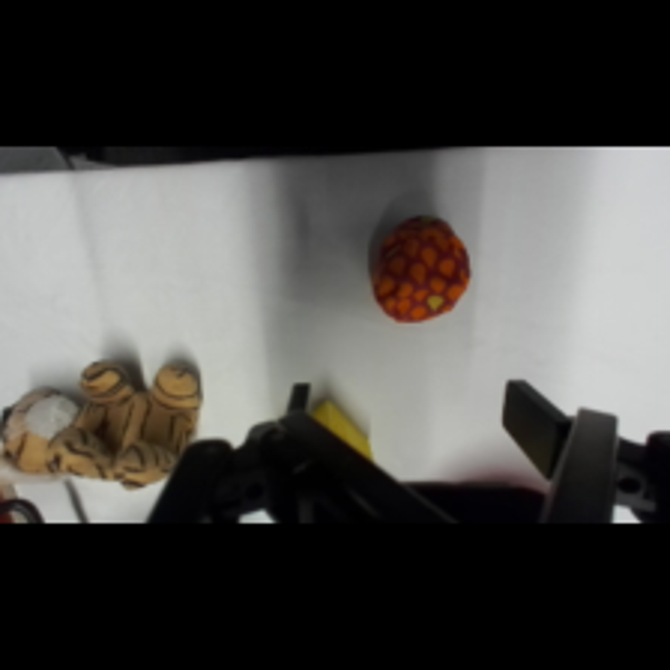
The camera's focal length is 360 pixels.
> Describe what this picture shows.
A black gripper is over a white surface with an orange and dark red patterned ball, a striped brown plush toy and a partly hidden yellow object.
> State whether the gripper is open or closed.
The gripper is open.
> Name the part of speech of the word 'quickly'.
The word 'quickly' is an adverb.
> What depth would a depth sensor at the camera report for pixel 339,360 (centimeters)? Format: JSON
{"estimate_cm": 29}
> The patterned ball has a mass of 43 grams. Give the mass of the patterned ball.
43 grams
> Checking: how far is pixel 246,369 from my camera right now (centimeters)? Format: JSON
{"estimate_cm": 29}
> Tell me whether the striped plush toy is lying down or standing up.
The striped plush toy is lying down.
